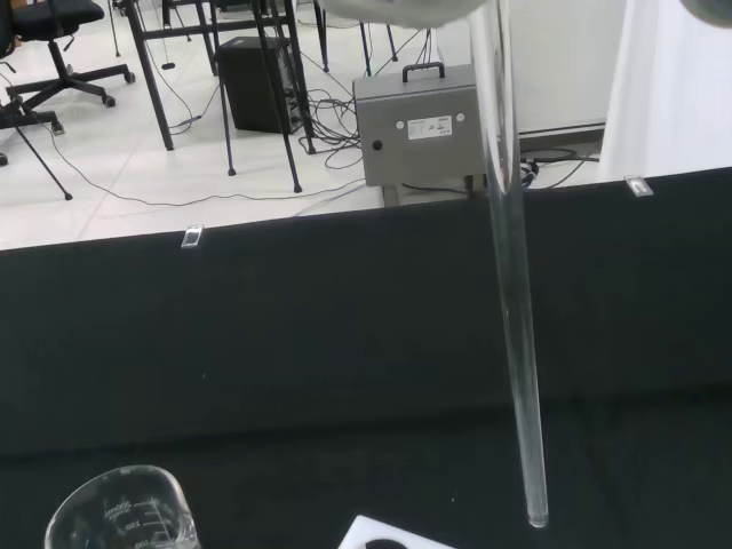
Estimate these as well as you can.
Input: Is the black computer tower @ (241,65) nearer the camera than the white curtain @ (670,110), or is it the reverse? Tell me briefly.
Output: Looks like the white curtain.
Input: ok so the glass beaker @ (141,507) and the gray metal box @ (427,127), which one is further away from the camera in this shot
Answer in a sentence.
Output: The gray metal box is the more distant one.
